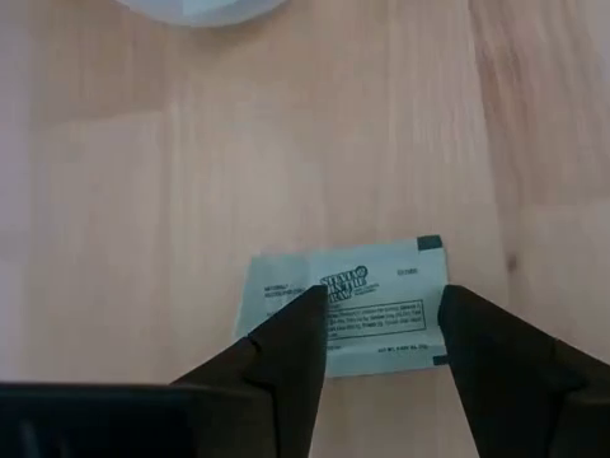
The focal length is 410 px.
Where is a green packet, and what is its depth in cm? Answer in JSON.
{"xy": [381, 279], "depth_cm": 10.3}
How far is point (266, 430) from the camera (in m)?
0.055
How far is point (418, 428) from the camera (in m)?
0.100
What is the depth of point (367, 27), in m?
0.113
